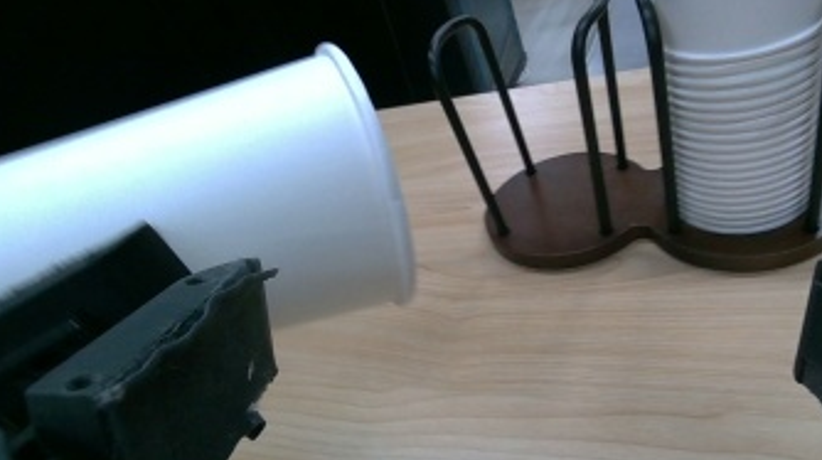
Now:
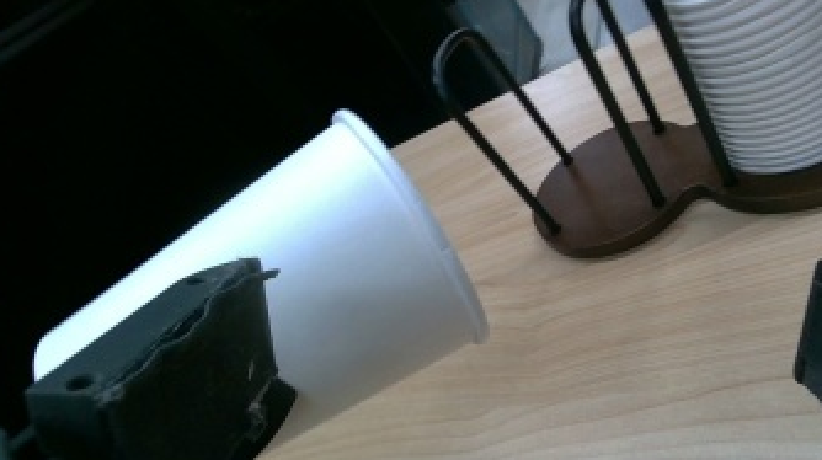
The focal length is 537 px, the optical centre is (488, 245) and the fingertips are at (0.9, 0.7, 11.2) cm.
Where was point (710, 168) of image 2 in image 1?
[660, 212]
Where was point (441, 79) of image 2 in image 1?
[436, 57]
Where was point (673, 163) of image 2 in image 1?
[627, 200]
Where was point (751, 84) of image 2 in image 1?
[718, 146]
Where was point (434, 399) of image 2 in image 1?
[344, 365]
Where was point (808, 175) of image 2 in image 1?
[742, 242]
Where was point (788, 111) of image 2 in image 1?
[742, 179]
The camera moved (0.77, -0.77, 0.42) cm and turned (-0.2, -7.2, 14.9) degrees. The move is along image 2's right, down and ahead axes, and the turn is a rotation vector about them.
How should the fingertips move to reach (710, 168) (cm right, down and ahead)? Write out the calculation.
Match in image 1: (660, 212)
Lens distortion: small, but the point shifts too little to triangulate reliably
Depth by eye ~ 28.8 cm
Right of the camera = (x - centre x) * depth / focal length = (710 - 488) * 28.8 / 537 = 11.9 cm
Down from the camera = (y - centre y) * depth / focal length = (168 - 245) * 28.8 / 537 = -4.1 cm
Offset = (right, down, depth) - fingertips = (11.9, -4.1, 28.8) - (0.9, 0.7, 11.2) = (11.0, -4.8, 17.6) cm
Between the fingers? no
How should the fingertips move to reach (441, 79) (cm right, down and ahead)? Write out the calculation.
Match in image 1: (436, 57)
Lens distortion: small
Corrected for the turn = (436, 57) rotated by (0.2, 7.2, -14.9) degrees = (456, 68)
Shift in x = 456 - 441 = 15 px
Pixels from centre = 456 - 488 = -32 px
Depth = (focal length * move right - pixels from centre * move ahead) / shift = (537 * 0.77 - (-32) * 0.42) / 15 = (413.49 - (-13.44)) / 15 = 426.93 / 15 = 28.5 cm
Right of the camera = (x - centre x) * depth / focal length = (441 - 488) * 28.5 / 537 = -2.5 cm
Down from the camera = (y - centre y) * depth / focal length = (79 - 245) * 28.5 / 537 = -8.8 cm
Offset = (right, down, depth) - fingertips = (-2.5, -8.8, 28.5) - (0.9, 0.7, 11.2) = (-3.4, -9.5, 17.3) cm
Between the fingers? no
